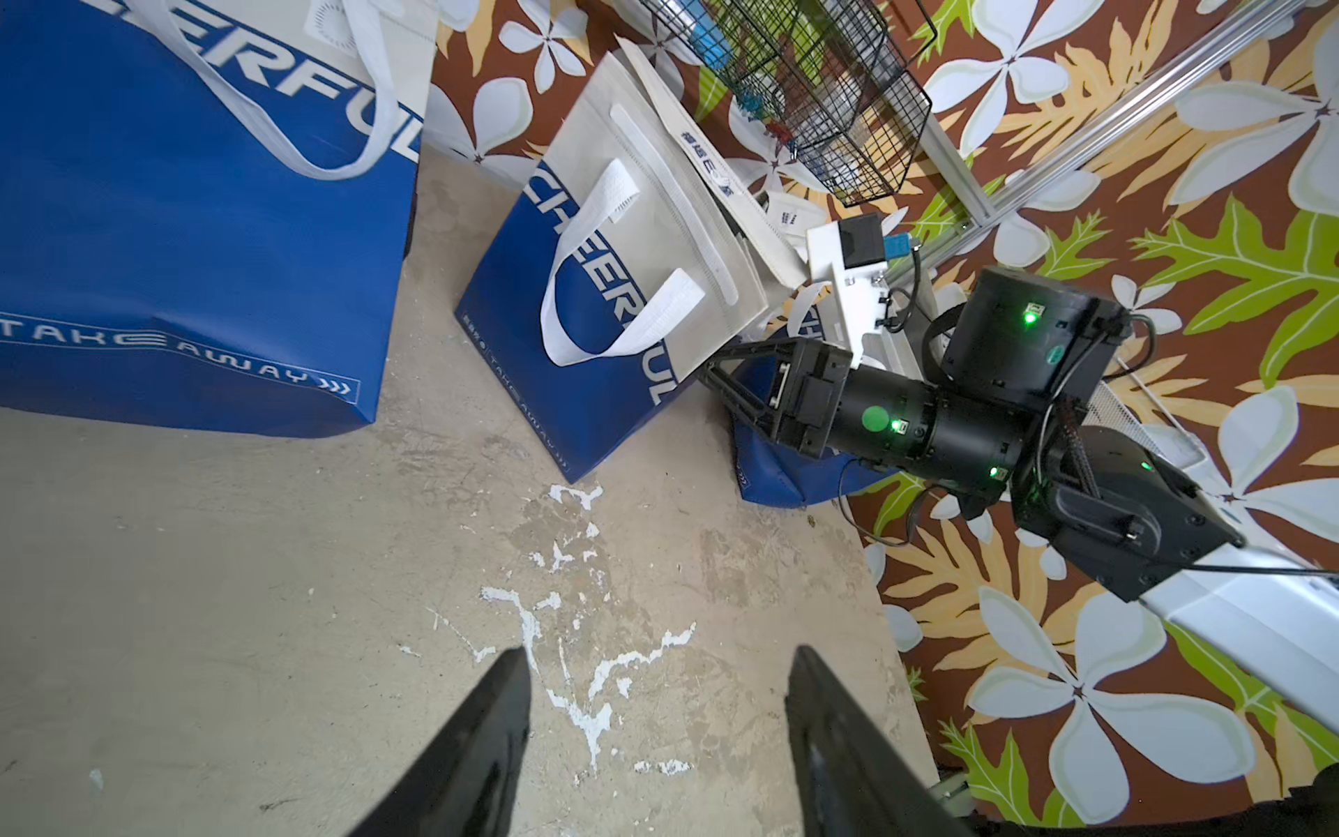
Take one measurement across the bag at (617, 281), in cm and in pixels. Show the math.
Real span ~ 18.5 cm
Opposite edges: (530, 179), (693, 369)
Span in pixels = sqrt((693 - 530)**2 + (369 - 179)**2) = 250 px
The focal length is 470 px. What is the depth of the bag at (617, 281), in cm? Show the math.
Depth = focal length * real span / span in pixels = 470 * 18.5 / 250 = 34.8 cm
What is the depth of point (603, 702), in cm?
38.6
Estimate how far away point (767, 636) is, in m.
0.55
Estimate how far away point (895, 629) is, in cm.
79.5
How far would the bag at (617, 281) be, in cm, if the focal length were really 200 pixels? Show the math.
Depth = focal length * real span / span in pixels = 200 * 18.5 / 250 = 14.8 cm
